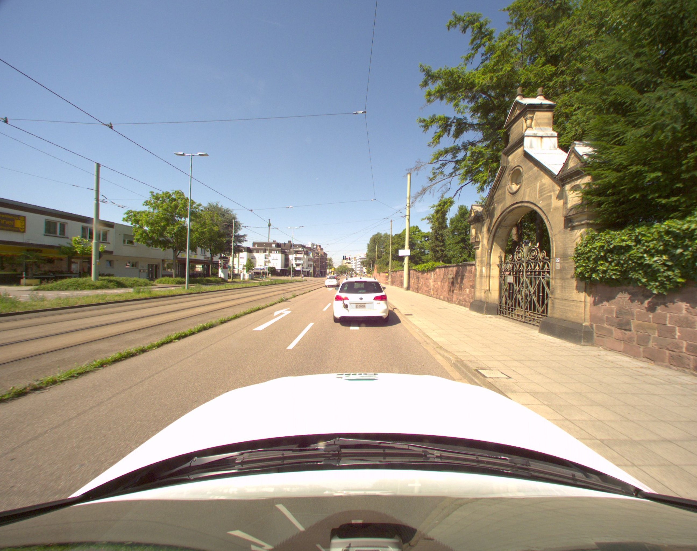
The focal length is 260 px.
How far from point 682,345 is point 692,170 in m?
2.51

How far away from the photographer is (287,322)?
8368 mm

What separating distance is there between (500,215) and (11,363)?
1218cm

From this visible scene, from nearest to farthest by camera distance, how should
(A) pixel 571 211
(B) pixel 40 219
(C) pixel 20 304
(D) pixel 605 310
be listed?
(D) pixel 605 310 < (A) pixel 571 211 < (C) pixel 20 304 < (B) pixel 40 219

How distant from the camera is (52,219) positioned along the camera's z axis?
24.5 m

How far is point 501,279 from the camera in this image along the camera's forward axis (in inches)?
361

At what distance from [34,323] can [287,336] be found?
760 centimetres

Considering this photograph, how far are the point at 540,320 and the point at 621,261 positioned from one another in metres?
2.40

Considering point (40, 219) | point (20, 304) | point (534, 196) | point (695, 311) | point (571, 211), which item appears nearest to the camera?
point (695, 311)

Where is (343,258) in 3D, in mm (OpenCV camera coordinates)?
(-2429, -3679, 64378)

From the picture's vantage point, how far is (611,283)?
4809 millimetres

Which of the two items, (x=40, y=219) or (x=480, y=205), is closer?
(x=480, y=205)

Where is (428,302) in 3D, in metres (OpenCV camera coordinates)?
(3.76, 1.38, 13.07)

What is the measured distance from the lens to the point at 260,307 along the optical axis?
472 inches

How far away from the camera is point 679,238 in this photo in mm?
3716

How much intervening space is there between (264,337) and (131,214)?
110 ft

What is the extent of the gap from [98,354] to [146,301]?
33.1ft

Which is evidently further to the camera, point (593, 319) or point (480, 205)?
point (480, 205)

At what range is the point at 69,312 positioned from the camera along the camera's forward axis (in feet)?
31.1

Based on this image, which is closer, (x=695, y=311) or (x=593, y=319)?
(x=695, y=311)

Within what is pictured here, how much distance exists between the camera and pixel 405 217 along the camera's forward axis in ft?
79.4

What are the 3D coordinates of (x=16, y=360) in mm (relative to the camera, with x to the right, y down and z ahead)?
(-5856, 1482, 4533)

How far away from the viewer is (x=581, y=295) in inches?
219
